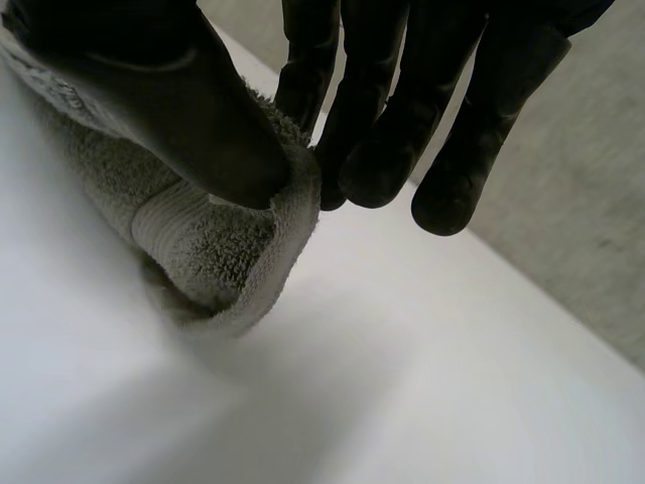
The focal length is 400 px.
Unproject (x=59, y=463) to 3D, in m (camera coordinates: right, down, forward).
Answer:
(-0.091, 0.079, 0.139)

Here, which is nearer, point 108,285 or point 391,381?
point 108,285

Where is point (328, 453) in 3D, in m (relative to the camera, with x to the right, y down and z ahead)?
(0.004, 0.105, 0.194)

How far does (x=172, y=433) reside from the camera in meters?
0.165

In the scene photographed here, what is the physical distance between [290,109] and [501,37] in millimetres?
74

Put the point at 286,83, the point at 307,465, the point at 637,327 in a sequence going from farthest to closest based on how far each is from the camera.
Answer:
the point at 637,327 > the point at 307,465 > the point at 286,83

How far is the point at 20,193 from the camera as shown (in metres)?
0.216

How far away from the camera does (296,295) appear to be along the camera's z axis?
0.903ft

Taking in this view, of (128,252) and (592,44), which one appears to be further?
(592,44)

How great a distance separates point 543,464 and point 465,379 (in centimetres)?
7.0

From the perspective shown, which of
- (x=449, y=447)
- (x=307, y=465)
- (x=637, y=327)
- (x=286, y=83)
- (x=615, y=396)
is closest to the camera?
(x=286, y=83)

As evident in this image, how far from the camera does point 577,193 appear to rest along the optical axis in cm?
55.2

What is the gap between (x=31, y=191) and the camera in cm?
22.0

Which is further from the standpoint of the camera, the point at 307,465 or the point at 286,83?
the point at 307,465

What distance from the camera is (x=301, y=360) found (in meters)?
0.232

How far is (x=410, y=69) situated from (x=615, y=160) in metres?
0.551

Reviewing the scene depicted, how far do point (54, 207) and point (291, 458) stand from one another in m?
0.184

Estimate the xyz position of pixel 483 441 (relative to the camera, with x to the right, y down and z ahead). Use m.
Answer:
(0.106, 0.131, 0.255)

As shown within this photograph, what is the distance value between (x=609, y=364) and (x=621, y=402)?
0.289ft

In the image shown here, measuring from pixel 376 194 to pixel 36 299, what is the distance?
164mm

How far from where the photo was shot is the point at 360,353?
263mm

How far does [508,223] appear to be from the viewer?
0.610 metres

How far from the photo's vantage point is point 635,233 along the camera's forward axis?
52.3cm
